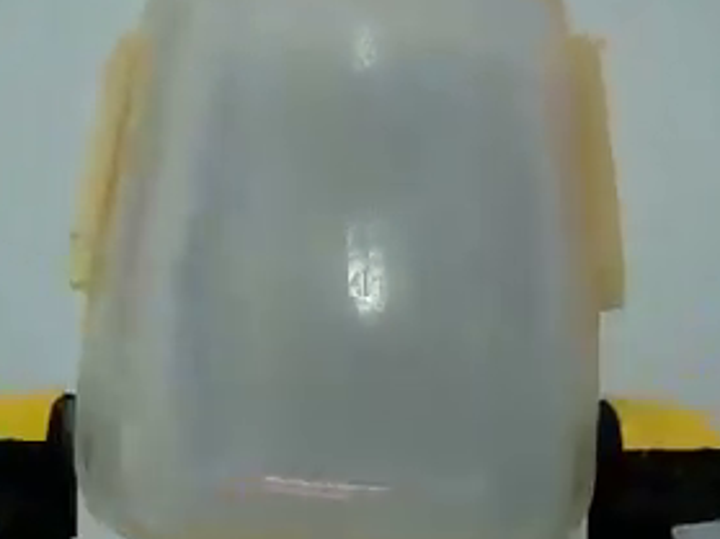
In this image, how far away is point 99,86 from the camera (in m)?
0.20

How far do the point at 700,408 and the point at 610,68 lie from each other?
0.14 m

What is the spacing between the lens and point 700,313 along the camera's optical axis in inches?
6.86

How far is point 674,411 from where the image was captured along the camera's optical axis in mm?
97

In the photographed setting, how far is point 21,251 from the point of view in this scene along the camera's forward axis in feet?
0.61

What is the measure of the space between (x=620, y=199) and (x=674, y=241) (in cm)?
2.7

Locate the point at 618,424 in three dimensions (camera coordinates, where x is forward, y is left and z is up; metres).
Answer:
(0.097, -0.050, -0.033)

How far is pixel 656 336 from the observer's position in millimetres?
174

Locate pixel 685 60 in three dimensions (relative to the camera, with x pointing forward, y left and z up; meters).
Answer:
(0.190, -0.140, 0.081)

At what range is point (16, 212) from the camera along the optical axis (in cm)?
19.0

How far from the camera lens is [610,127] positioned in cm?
18.6

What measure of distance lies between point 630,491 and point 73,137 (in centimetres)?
21.6

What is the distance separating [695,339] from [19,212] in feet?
0.86

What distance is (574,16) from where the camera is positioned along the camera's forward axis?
0.19 meters

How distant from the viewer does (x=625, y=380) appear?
0.17m

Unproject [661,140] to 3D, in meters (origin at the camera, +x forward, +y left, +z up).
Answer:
(0.185, -0.118, 0.044)

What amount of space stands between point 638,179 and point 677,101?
41mm
